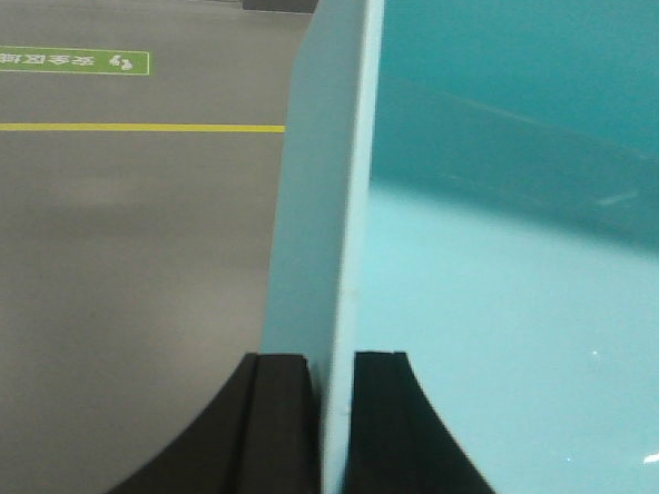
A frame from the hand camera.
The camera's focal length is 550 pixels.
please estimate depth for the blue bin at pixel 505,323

0.24 m

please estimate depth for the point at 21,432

1.29 m

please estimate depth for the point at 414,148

0.25 m

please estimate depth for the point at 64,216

1.76 m

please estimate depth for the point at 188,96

2.34 m

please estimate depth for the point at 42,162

1.89 m

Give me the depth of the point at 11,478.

1.21 m

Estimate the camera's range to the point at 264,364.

0.11 m

